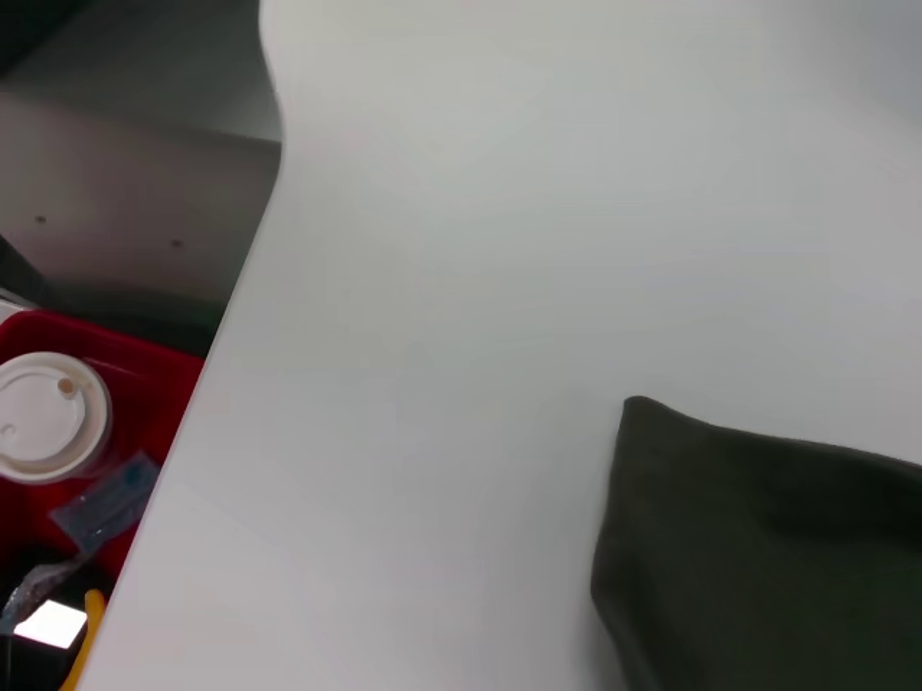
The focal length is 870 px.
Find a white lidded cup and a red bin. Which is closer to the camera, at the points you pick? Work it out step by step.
White lidded cup: at (51, 418), depth ≈ 56.2 cm
Red bin: at (87, 477), depth ≈ 62.7 cm
Comparison: 56.2 < 62.7
Closer to the camera: white lidded cup
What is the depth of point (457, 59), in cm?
26.5
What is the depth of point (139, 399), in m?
0.67
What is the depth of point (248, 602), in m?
0.22
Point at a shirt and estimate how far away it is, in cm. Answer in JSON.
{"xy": [764, 563], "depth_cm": 22.6}
